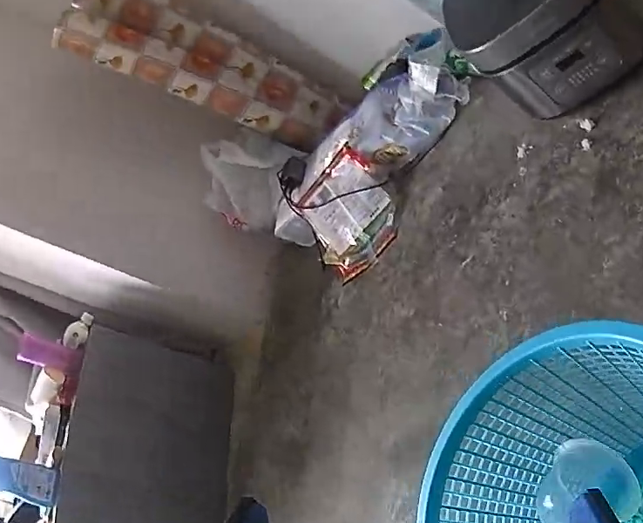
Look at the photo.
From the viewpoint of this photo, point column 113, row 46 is 109 centimeters away.
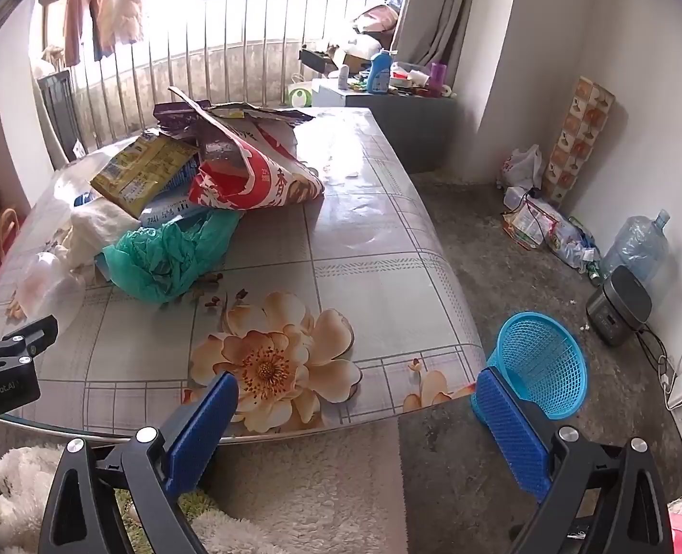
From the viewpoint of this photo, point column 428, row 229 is 31 centimeters away.
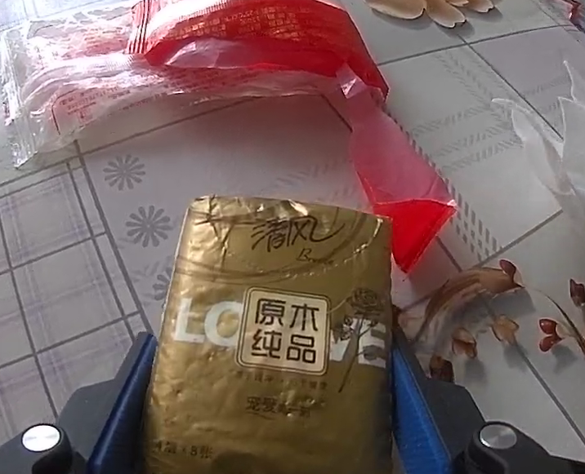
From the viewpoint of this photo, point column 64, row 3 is 21 centimeters away.
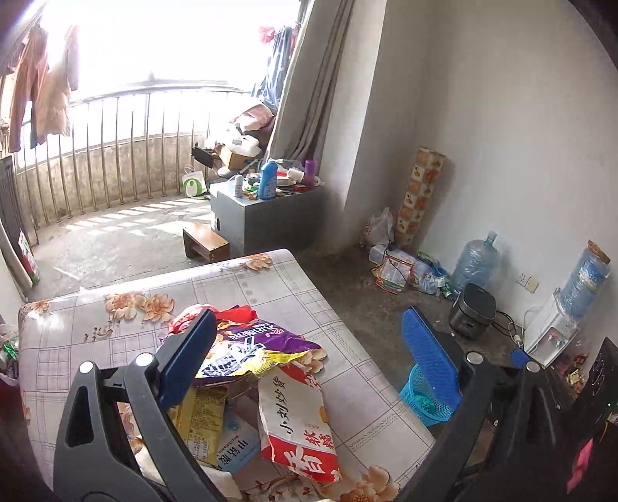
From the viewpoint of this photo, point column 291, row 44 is 140 centimeters away.
